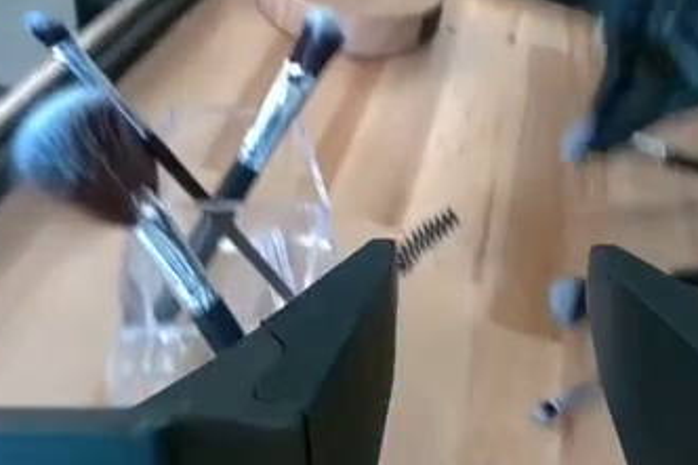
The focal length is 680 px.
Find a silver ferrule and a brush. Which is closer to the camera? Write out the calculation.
Silver ferrule: pixel (293, 89), depth ≈ 28.3 cm
Brush: pixel (83, 156), depth ≈ 19.8 cm
Depths: 19.8 < 28.3
Closer to the camera: brush
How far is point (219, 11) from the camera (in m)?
0.49
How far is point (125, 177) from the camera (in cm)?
21.3
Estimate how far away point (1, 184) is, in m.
0.33
